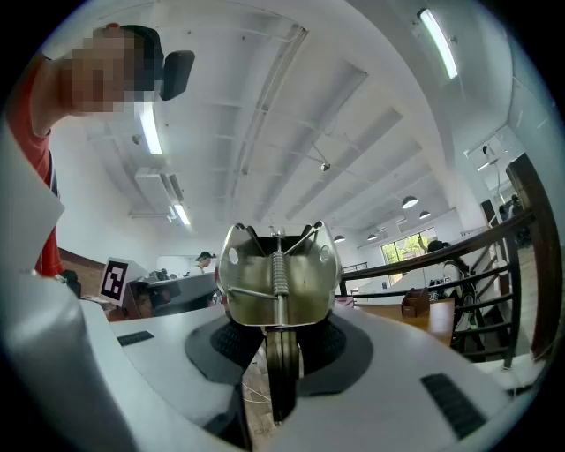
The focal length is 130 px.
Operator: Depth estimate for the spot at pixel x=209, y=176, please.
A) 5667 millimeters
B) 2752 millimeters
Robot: B
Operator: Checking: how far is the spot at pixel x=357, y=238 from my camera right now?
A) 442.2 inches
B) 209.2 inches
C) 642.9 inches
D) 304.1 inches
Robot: D
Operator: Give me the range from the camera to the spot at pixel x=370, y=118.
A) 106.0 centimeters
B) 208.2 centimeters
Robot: B
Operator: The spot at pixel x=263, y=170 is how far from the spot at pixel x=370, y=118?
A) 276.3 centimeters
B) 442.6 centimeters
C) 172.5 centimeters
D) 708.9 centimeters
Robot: A
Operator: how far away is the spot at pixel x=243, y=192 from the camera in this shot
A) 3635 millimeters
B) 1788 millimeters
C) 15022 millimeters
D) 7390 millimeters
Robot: A
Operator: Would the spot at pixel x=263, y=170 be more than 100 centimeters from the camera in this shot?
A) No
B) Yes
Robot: B
